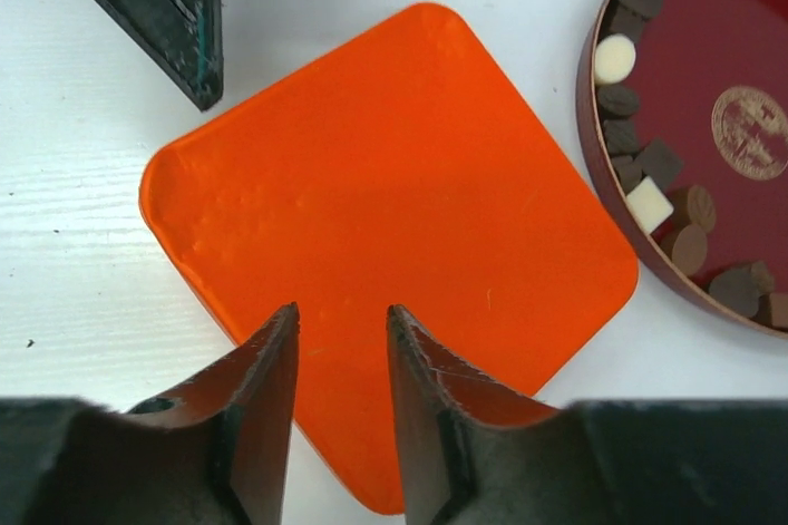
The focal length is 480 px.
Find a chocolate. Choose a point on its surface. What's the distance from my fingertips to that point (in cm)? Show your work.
Where the fingertips would meet: pixel (341, 313), depth ≈ 15.0 cm
Chocolate: pixel (684, 241), depth ≈ 29.9 cm
Ahead = object depth − fingertip depth = 29.9 − 15.0 = 14.9 cm
Right of the fingertips ≈ 21.4 cm
Down from the fingertips ≈ -2.8 cm
Distance = √(ahead² + right² + down²) = √(14.9² + 21.4² + (-2.8)²) = 26.2 cm
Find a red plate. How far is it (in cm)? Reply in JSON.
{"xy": [731, 42], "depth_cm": 35.5}
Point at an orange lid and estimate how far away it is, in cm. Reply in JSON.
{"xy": [379, 190], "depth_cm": 21.6}
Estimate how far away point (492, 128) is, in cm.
23.3
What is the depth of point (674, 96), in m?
0.335
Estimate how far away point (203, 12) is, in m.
0.197
